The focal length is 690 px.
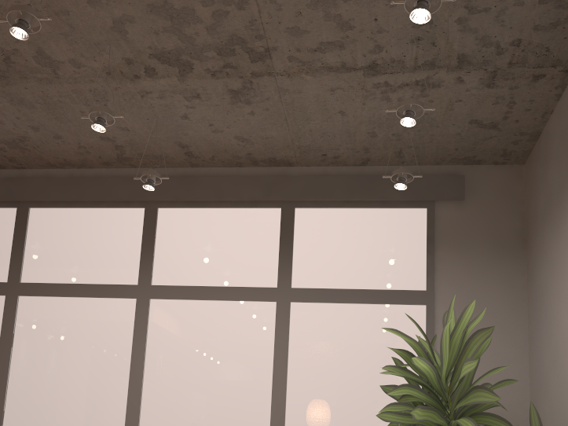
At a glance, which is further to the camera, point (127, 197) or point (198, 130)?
point (127, 197)

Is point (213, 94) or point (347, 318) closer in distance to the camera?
point (213, 94)

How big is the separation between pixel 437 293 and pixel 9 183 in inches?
130

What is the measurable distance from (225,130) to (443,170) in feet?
5.12

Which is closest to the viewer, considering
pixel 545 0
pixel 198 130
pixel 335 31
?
pixel 545 0

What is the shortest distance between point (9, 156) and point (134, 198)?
39.0 inches

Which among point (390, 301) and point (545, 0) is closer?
point (545, 0)

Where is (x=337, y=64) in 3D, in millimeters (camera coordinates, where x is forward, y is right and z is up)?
(3820, 281, 774)

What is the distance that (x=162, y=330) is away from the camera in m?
4.84

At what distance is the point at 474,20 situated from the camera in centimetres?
341

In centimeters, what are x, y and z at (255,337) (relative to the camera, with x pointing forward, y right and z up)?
(474, -20, -86)

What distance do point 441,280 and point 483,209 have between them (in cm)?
58

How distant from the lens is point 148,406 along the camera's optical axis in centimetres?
467

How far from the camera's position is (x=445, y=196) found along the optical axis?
4870 millimetres

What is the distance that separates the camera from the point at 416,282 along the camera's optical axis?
4735 millimetres

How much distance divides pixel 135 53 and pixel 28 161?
1903 millimetres

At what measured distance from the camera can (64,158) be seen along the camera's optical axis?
5.17 metres

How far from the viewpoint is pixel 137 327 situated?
15.9ft

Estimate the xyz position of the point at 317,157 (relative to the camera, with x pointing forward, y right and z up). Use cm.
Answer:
(496, 24, 38)

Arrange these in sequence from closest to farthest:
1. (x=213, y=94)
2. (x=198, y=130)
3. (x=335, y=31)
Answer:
(x=335, y=31) → (x=213, y=94) → (x=198, y=130)

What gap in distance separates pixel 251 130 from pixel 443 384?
7.42 feet

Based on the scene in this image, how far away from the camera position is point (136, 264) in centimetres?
502

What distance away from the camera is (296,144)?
4771 millimetres
